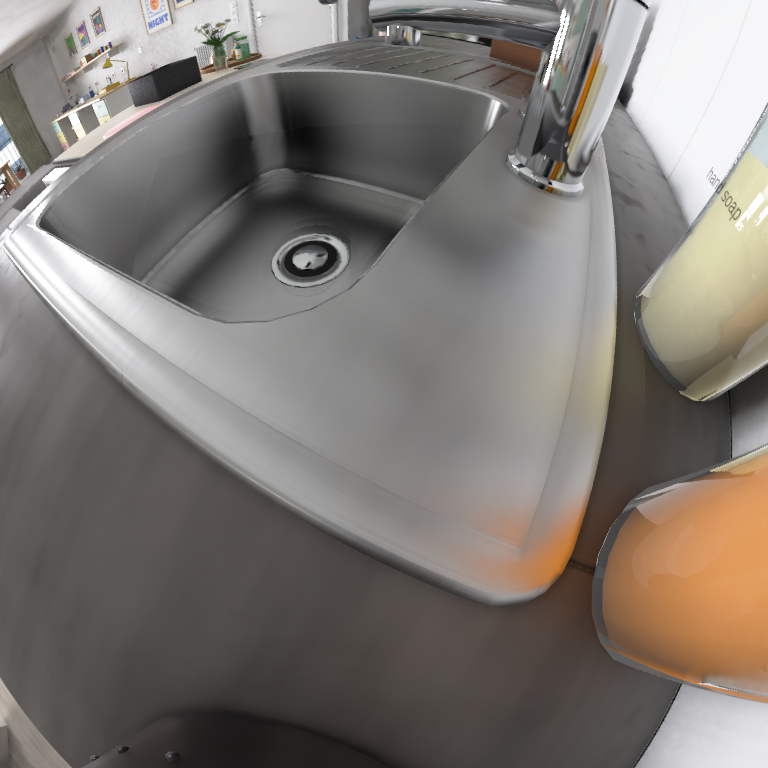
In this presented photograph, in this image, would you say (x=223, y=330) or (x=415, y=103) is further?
(x=415, y=103)

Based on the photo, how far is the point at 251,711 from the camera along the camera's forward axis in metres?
0.05

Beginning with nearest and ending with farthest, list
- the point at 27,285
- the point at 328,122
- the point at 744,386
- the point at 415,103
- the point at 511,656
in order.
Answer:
the point at 511,656 < the point at 744,386 < the point at 27,285 < the point at 415,103 < the point at 328,122

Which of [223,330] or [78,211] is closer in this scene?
[223,330]

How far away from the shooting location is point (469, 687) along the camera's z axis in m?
0.06

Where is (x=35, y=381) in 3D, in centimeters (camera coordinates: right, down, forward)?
(-16.3, -0.1, 9.4)

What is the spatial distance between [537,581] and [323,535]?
0.192ft

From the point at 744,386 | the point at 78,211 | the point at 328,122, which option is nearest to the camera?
the point at 744,386

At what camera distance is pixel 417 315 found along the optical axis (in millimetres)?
107

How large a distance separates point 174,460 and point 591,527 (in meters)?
0.13

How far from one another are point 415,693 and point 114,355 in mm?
148

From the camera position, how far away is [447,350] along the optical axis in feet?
0.33

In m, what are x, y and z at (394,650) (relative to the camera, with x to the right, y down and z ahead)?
(0.003, 0.069, 0.066)

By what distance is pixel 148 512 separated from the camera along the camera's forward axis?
0.08 meters

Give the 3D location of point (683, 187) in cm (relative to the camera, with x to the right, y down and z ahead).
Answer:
(27.8, -18.2, 17.8)

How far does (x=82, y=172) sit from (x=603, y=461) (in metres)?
0.47

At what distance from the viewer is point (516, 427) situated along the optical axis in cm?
9.1

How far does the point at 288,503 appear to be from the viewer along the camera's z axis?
0.262 ft

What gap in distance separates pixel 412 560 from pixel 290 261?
0.35 meters

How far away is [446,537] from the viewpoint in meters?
0.08

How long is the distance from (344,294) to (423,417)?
50 mm

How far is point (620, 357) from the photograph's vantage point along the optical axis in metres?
0.11

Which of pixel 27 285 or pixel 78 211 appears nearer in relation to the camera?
pixel 27 285
